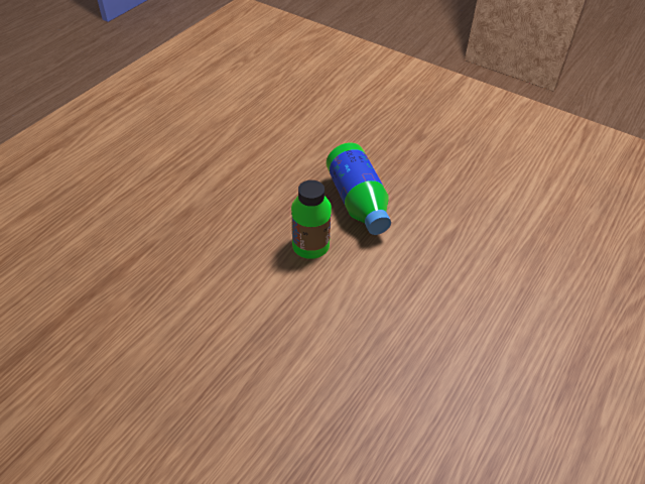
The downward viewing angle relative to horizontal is 48 deg.
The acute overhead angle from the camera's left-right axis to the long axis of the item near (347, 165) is 72 deg.
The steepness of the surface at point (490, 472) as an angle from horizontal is 0 deg.
